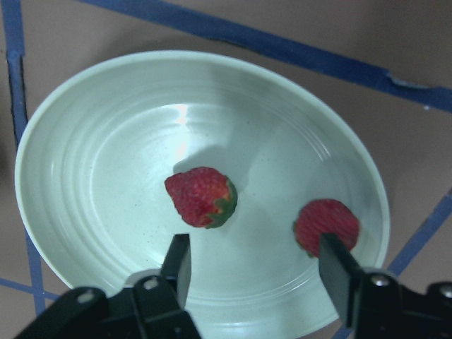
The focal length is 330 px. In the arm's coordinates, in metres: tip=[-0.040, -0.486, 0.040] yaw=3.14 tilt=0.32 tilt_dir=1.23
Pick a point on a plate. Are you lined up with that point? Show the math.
Plate: pixel (142, 118)
Going straight down, the gripper lands at: (259, 206)
Error right in the image ≈ -0.059 m
Error up in the image ≈ 0.054 m
Image right, in the arm's axes = (cos(yaw), sin(yaw)) = (cos(3.14), sin(3.14)) = (-1.000, 0.002)
Image up, in the arm's axes = (-sin(yaw), cos(yaw)) = (-0.002, -1.000)
Move = error right · image right + error up · image up = -0.059 · (-1.000, 0.002) + 0.054 · (-0.002, -1.000) = (0.059, -0.054) m
Target = tip + move = (-0.040, -0.486) + (0.059, -0.054) = (0.019, -0.540) m
Length of the move = √(0.059² + (-0.054)²) = 0.080 m
Lined up (within 0.02 m)? 0.080 ≥ 0.02, so no
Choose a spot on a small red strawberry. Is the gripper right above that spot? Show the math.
Small red strawberry: pixel (203, 194)
Going straight down, the gripper lands at: (259, 206)
Error right in the image ≈ -0.026 m
Error up in the image ≈ 0.023 m
Image right, in the arm's axes = (cos(yaw), sin(yaw)) = (cos(3.14), sin(3.14)) = (-1.000, 0.002)
Image up, in the arm's axes = (-sin(yaw), cos(yaw)) = (-0.002, -1.000)
Move = error right · image right + error up · image up = -0.026 · (-1.000, 0.002) + 0.023 · (-0.002, -1.000) = (0.026, -0.023) m
Target = tip + move = (-0.040, -0.486) + (0.026, -0.023) = (-0.014, -0.509) m
Length of the move = √(0.026² + (-0.023)²) = 0.035 m
Lined up (within 0.02 m)? 0.035 ≥ 0.02, so no
